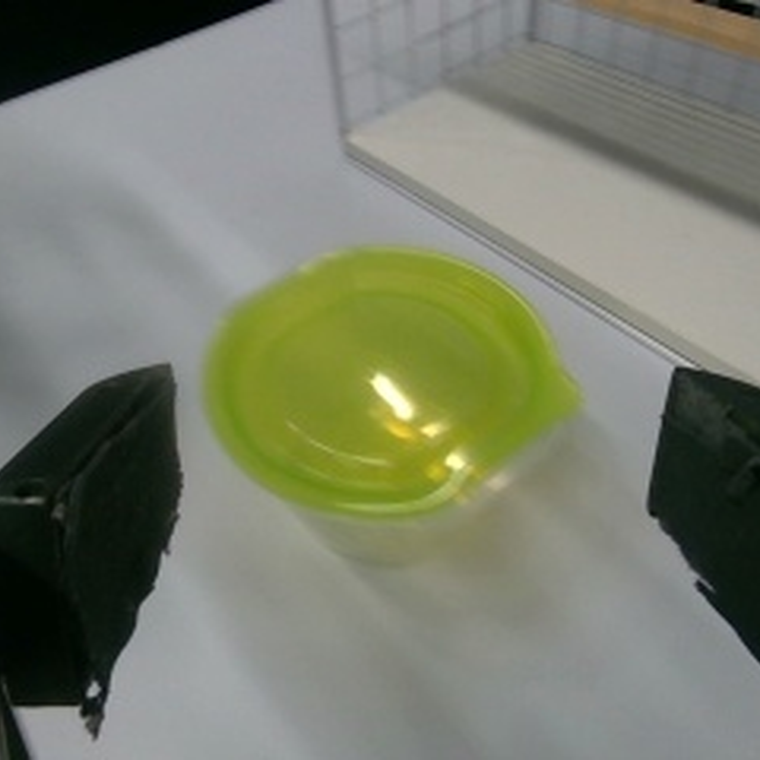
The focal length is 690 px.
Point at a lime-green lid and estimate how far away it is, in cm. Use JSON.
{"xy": [387, 381], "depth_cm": 20.9}
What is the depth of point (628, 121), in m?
0.366
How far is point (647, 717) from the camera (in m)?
0.193
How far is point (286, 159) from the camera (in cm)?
40.4
